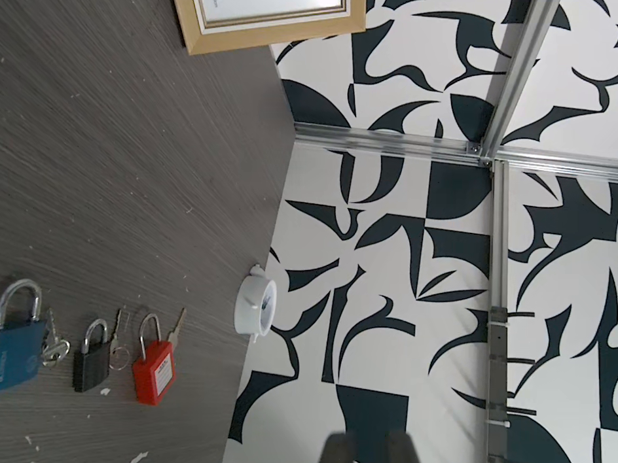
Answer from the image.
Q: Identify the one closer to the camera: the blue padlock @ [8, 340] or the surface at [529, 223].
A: That would be the blue padlock @ [8, 340].
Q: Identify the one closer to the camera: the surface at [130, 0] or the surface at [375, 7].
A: That would be the surface at [130, 0].
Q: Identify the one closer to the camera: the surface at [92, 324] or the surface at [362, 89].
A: That would be the surface at [92, 324].
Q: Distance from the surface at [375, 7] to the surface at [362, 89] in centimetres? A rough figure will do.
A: 19 cm or so.
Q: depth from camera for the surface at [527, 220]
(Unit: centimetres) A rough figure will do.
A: Looks like 85 cm.
